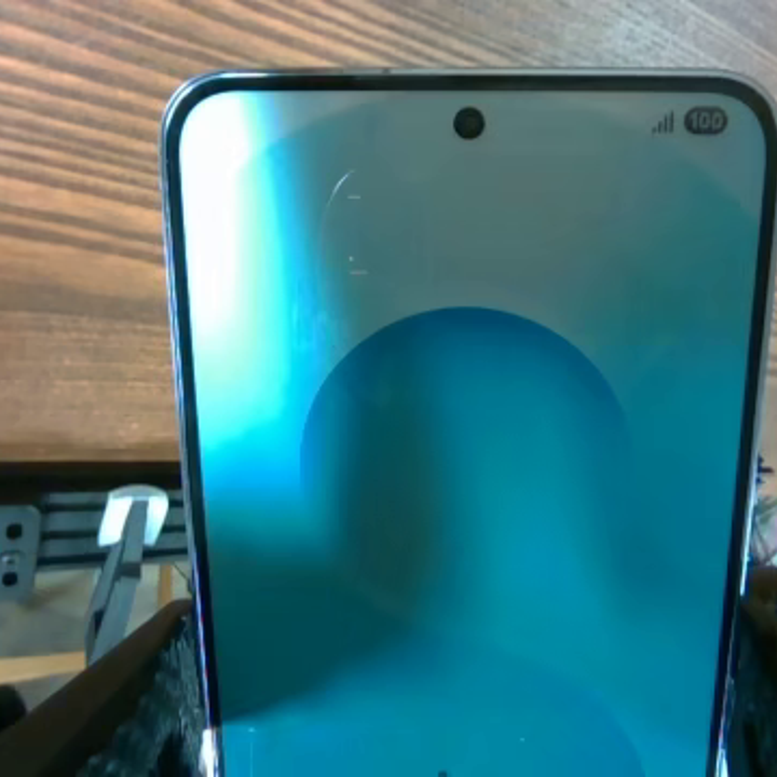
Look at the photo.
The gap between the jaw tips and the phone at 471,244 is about 2.1 in.
